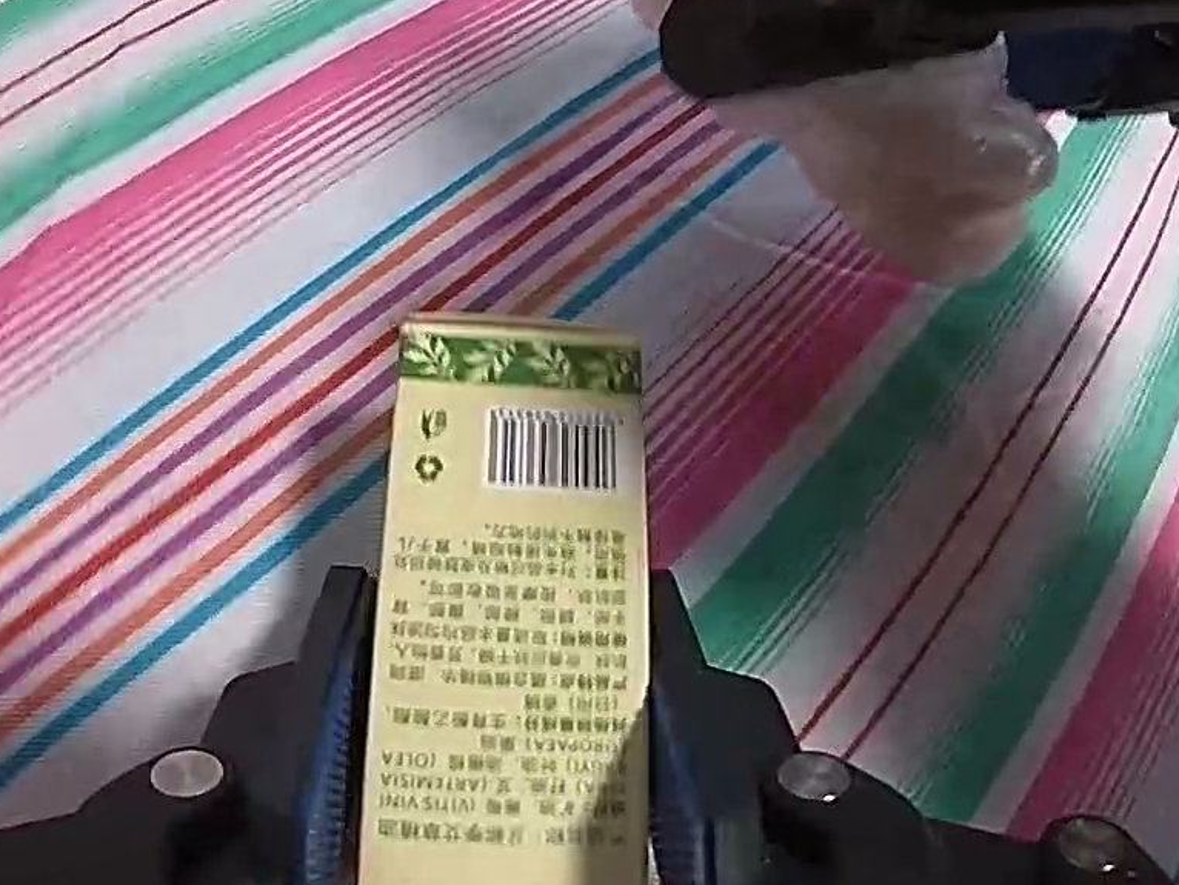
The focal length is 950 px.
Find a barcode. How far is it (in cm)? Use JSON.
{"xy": [553, 451], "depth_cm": 10.7}
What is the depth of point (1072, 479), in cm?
15.5
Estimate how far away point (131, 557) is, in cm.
12.9
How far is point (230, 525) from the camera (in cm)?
13.3
